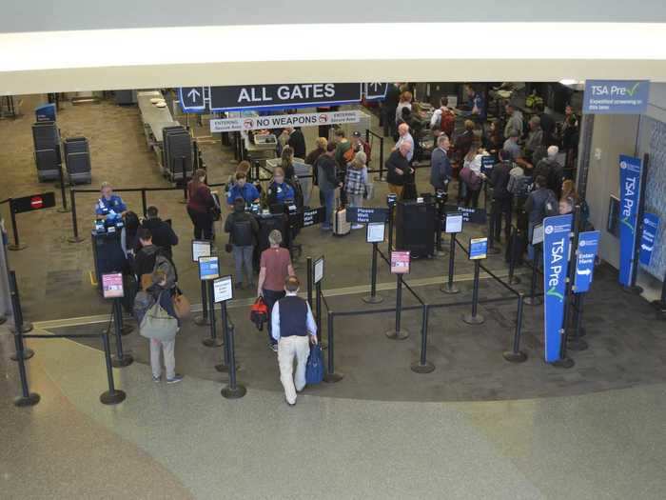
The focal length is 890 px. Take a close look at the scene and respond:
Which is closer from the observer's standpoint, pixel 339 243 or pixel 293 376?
pixel 293 376

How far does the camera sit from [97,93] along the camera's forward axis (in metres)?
27.1

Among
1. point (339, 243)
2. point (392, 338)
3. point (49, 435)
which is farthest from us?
point (339, 243)

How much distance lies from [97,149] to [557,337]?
1357cm

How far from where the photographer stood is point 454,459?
8.75 metres

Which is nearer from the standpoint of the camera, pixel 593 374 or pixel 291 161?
pixel 593 374

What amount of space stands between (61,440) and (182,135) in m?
9.75

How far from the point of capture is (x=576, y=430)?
9.27 metres

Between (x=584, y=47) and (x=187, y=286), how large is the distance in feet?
20.7

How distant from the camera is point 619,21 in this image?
9.73m

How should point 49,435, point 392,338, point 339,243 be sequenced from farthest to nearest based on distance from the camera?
point 339,243 → point 392,338 → point 49,435

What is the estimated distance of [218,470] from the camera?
28.2 feet

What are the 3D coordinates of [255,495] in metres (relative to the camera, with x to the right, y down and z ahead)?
(-0.71, 2.26, 8.23)

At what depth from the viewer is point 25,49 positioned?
29.4ft

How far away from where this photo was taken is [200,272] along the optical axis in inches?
409

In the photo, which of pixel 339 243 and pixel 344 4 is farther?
pixel 339 243

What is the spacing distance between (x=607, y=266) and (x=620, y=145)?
184cm

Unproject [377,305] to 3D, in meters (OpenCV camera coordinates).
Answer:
(0.60, 0.75, 12.19)

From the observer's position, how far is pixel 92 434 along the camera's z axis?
9.17 metres

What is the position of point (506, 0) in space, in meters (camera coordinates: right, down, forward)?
(1.84, -2.64, 9.48)

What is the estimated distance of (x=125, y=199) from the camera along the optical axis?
1681 cm

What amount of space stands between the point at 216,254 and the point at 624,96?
21.6 ft

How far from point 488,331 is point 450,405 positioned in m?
1.95
